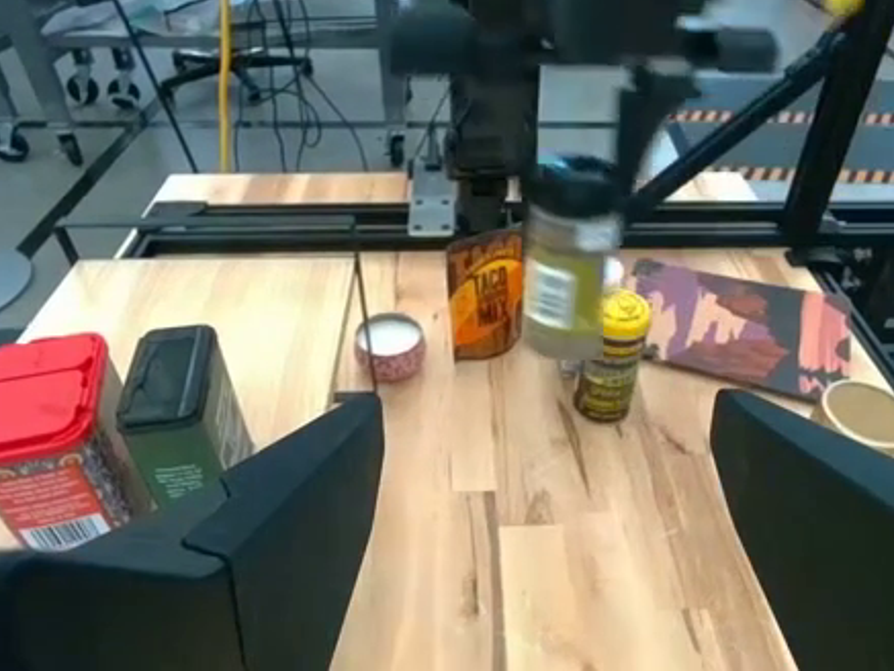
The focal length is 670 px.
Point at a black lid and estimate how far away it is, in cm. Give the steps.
Position in the image: (168, 381)
Endpoints: (128, 374), (209, 385)
Apparent size = sqrt((209 - 128)**2 + (385 - 374)**2) = 82 px
True size ~ 3.3 cm
Distance from the camera = focal length * true size / apparent size = 670 * 3.3 / 82 = 27.0 cm
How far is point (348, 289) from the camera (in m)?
0.45
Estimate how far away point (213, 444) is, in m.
0.27
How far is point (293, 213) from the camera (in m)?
0.78
